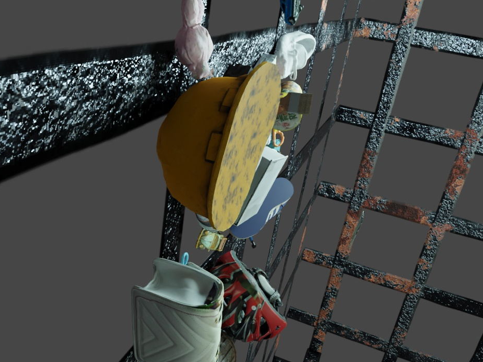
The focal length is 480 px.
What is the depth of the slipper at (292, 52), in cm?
120.4
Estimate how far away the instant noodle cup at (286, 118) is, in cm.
119.8
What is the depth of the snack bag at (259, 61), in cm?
109.7
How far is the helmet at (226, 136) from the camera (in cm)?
68.2
